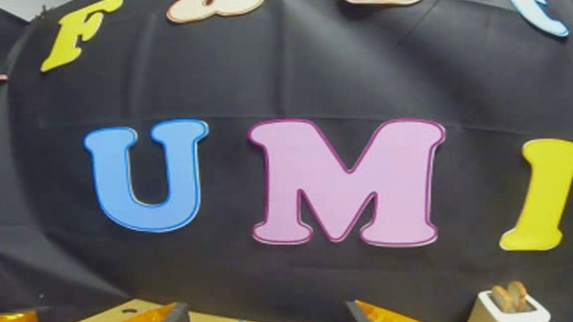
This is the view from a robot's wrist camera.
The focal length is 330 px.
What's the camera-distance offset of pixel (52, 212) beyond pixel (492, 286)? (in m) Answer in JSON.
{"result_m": 0.215}

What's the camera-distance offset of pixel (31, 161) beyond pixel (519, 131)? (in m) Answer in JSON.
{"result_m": 0.251}

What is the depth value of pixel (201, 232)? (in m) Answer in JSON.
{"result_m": 0.701}

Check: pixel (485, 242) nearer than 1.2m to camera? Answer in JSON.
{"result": true}

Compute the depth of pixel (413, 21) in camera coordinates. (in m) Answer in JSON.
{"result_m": 0.645}

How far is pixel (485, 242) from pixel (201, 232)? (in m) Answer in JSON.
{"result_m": 0.650}

